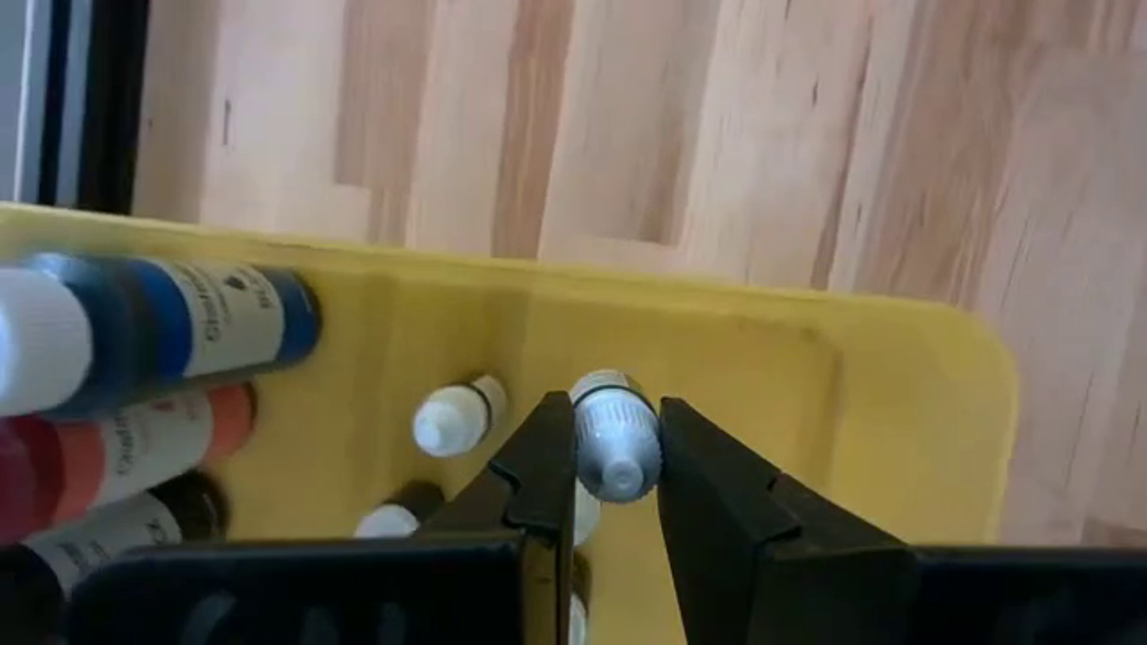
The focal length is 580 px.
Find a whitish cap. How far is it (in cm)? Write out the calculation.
Location: (45, 328)
Edge pixels: (46, 276), (46, 409)
Apparent span = 409 - 276 = 133 px
True span: about 2.5 cm
Distance from the camera = focal length * true span / apparent span = 580 * 2.5 / 133 = 10.9 cm
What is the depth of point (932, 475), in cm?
17.7
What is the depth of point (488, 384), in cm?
18.0
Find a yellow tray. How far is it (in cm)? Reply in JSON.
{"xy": [857, 386], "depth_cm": 17.8}
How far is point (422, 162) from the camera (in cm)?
18.5
